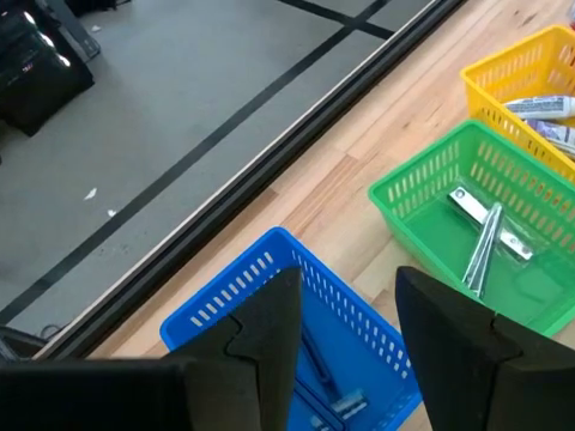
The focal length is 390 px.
From the blue basket located at [343, 328], how far is the point at [7, 275]? [centimeters] Answer: Around 167.8 cm, point to point.
How far is the point at [399, 89] beyond the green basket located at [518, 228] as seen from the camera? [centimeters] Answer: My estimate is 12.4 cm.
Compute the depth of the point at [478, 155] in camera coordinates. [centimeters] Answer: That's 31.1 cm.
is the point at [135, 255] behind the blue basket located at [343, 328] depth-wise
Write 1 for yes and 0 for no. Answer: 1
Say which is more distant from the camera: the point at [139, 231] or the point at [46, 165]. Answer: That's the point at [46, 165].
